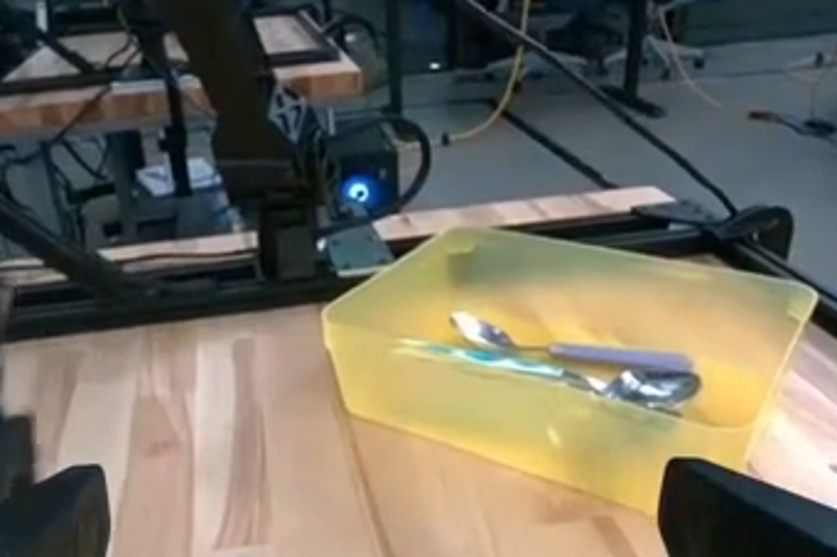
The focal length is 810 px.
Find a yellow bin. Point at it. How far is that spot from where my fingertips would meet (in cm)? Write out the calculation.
Where the fingertips would meet: at (407, 511), depth: about 10.9 cm
Yellow bin: at (558, 290), depth: about 59.1 cm
Ahead = object depth - fingertip depth = 59.1 - 10.9 = 48.2 cm
Right of the fingertips: about 15.7 cm
Down from the fingertips: about -8.0 cm
Distance = sqrt(ahead^2 + right^2 + down^2) = sqrt(48.2^2 + 15.7^2 + (-8.0)^2) = 51.3 cm
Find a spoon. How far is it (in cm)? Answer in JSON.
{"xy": [482, 334], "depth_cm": 56.9}
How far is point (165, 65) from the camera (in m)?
1.645
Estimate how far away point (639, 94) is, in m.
4.741
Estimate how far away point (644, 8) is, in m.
4.453
